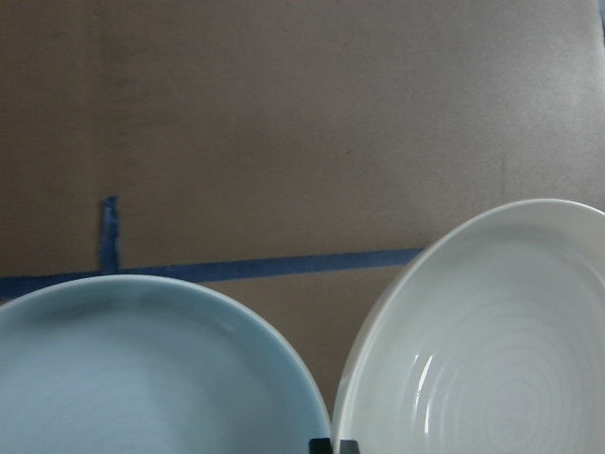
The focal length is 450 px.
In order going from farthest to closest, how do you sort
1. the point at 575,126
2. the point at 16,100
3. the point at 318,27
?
the point at 575,126 > the point at 318,27 > the point at 16,100

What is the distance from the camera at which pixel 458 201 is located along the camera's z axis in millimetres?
282

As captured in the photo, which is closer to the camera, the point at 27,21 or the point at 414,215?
the point at 27,21

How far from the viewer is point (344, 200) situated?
0.249 metres

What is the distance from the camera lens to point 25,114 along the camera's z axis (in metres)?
0.194

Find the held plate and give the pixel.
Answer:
(492, 349)

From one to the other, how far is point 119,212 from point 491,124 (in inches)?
9.47

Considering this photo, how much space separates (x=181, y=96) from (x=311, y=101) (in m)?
0.070

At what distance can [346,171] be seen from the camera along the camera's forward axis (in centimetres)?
25.1

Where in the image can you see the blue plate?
[142,369]

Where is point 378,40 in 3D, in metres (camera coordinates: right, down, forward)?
(0.046, -0.118, 0.269)

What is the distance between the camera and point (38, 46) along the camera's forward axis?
19.8 cm

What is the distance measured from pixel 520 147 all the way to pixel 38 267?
299mm

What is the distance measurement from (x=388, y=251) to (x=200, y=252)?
110 millimetres

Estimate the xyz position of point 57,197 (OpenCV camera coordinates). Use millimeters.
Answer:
(-107, -17, 195)

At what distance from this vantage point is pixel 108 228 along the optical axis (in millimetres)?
202

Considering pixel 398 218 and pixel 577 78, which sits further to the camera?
pixel 577 78

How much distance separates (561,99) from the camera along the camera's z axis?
0.330m

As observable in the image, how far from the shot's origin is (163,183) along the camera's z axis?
213mm
